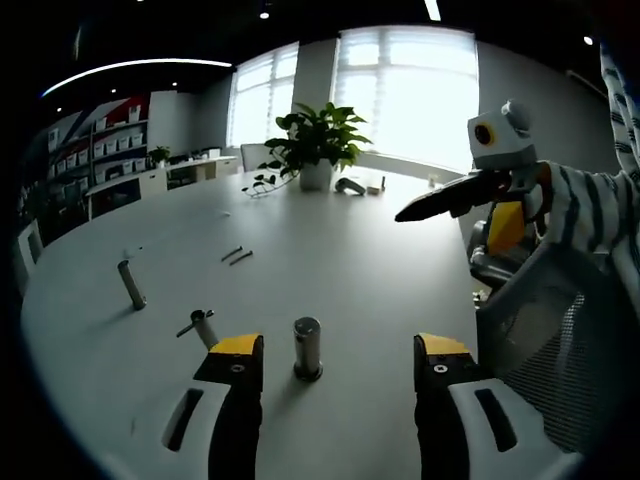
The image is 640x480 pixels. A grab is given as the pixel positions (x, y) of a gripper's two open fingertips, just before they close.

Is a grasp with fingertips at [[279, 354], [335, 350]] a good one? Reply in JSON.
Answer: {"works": true}

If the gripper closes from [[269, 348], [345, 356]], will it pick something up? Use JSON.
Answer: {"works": true}

